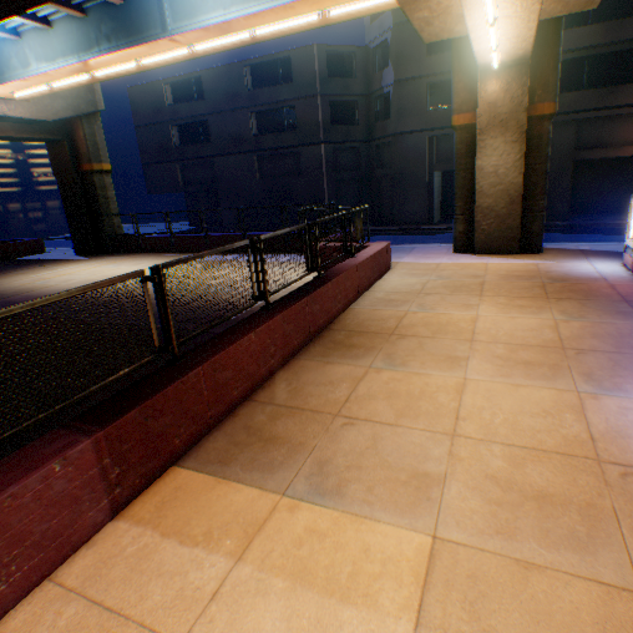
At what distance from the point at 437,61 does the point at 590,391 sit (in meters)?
23.4

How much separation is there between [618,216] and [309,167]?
19.4 meters

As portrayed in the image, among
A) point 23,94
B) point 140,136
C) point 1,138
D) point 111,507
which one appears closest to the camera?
point 111,507

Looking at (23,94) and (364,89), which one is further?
(364,89)

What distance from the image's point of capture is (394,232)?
81.8 feet

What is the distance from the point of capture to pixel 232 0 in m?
10.8

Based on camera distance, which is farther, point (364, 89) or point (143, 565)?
point (364, 89)

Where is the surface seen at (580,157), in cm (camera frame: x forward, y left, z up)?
(2132, -1462, 884)

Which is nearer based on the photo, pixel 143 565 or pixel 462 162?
pixel 143 565

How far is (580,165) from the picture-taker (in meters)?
23.9

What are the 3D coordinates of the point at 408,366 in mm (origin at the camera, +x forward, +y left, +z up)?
(6655, -1534, -822)

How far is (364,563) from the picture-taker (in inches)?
134

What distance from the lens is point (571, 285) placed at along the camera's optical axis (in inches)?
397

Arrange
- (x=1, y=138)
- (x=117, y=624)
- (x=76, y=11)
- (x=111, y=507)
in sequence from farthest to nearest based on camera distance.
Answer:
1. (x=1, y=138)
2. (x=76, y=11)
3. (x=111, y=507)
4. (x=117, y=624)

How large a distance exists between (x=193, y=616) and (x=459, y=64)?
51.5ft

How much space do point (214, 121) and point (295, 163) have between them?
24.0ft

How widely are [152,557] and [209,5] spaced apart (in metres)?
13.4

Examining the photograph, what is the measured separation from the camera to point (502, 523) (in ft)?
11.9

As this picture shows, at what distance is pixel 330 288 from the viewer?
29.0ft

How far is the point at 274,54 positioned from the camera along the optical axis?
26034 millimetres

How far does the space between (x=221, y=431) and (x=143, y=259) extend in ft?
55.6

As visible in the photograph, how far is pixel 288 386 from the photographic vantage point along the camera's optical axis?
20.9 feet

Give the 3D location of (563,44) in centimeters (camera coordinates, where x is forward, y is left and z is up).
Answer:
(1975, -1290, 1421)
